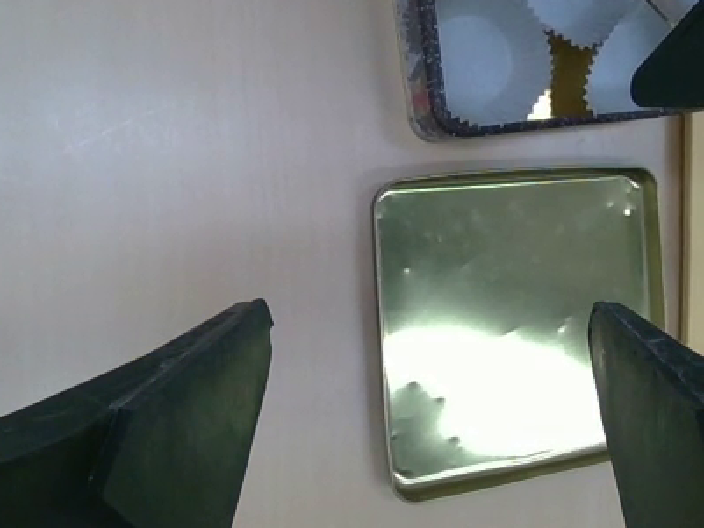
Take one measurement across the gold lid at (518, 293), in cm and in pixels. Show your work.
True span ~ 17.8 cm
Endpoints: (512, 171), (528, 478)
Apparent span = sqrt((528 - 512)**2 + (478 - 171)**2) = 307 px
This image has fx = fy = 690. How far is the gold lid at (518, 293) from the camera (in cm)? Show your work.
Depth = focal length * true span / apparent span = 690 * 17.8 / 307 = 40.0 cm
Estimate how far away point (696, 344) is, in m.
0.437
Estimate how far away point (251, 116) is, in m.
0.340
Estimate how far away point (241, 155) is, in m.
0.339
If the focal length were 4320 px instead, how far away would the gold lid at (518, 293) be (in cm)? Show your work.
Depth = focal length * true span / apparent span = 4320 * 17.8 / 307 = 250.5 cm
